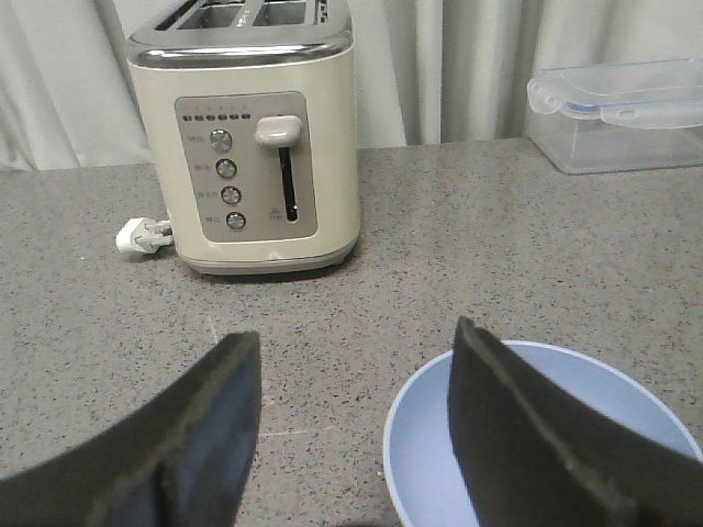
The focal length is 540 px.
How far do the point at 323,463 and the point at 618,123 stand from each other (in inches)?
16.31

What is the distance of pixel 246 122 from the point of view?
0.346 m

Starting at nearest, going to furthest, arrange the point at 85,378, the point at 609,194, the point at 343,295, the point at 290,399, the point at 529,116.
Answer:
the point at 290,399 → the point at 85,378 → the point at 343,295 → the point at 609,194 → the point at 529,116

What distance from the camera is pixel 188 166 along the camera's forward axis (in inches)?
14.37

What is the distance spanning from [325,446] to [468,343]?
219 millimetres

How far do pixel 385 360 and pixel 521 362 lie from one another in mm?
262

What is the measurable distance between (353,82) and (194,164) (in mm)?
120

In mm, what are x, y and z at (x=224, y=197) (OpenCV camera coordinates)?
(-89, -29, 377)

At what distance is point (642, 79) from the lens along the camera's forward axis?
60.0 cm

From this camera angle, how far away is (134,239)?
44.7cm

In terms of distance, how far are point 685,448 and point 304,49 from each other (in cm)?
28.5

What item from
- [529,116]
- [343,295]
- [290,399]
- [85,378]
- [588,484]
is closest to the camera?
[588,484]

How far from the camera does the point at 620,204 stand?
505 millimetres

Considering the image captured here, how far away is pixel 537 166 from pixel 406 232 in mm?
192

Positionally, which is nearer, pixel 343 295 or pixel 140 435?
pixel 140 435

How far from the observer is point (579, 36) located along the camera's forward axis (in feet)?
1.980

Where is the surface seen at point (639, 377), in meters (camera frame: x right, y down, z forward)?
(0.177, 0.085, 0.334)

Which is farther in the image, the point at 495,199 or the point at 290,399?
the point at 495,199

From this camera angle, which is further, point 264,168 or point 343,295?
point 343,295

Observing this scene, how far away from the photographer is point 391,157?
24.20 inches

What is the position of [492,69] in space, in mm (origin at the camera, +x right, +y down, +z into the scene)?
(157, -190, 608)

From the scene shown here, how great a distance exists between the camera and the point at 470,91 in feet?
2.074

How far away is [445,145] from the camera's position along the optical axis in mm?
637
